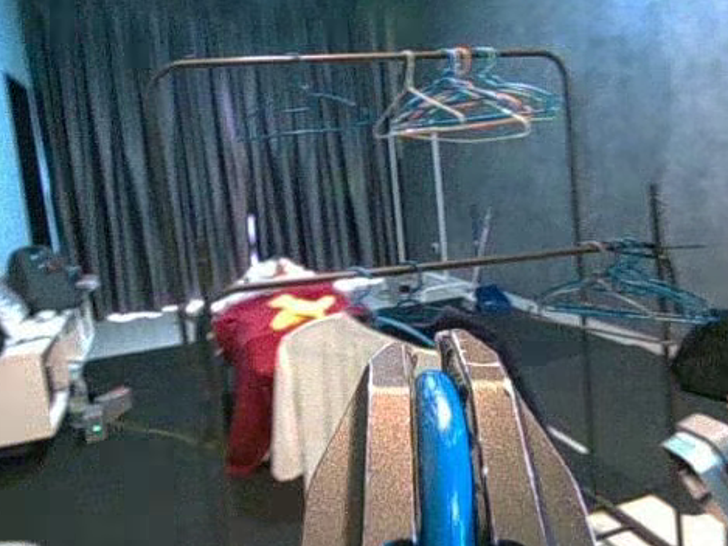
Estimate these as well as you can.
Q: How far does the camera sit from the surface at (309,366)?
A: 1.247 metres.
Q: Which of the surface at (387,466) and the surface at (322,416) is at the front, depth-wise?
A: The surface at (387,466).
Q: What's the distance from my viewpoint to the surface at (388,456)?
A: 0.079 metres.
